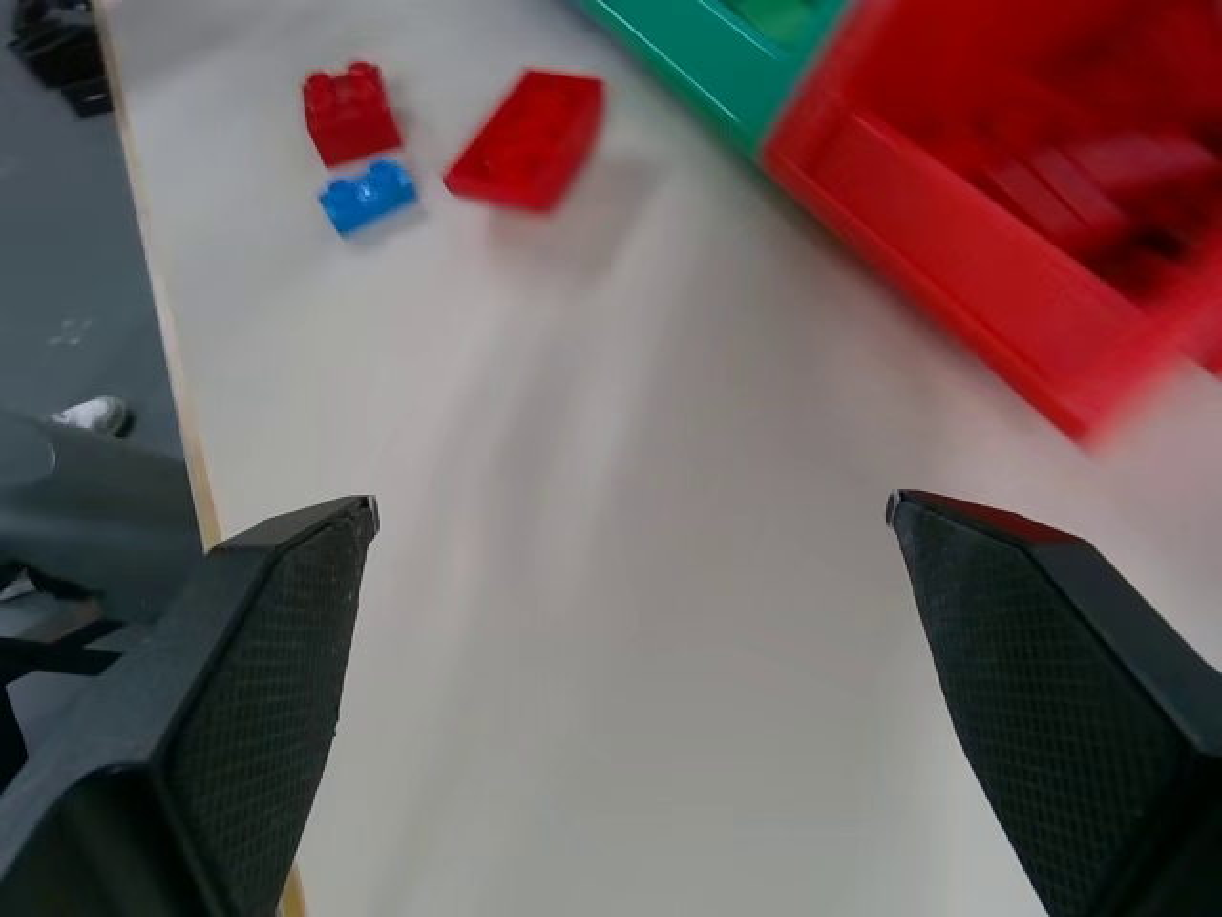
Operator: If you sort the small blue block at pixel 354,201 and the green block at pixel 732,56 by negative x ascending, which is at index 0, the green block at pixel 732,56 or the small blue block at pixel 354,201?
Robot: The green block.
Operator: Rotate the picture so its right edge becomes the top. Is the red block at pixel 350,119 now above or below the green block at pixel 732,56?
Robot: Below.
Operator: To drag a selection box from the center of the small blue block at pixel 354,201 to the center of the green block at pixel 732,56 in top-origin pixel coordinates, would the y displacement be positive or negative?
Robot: Negative.
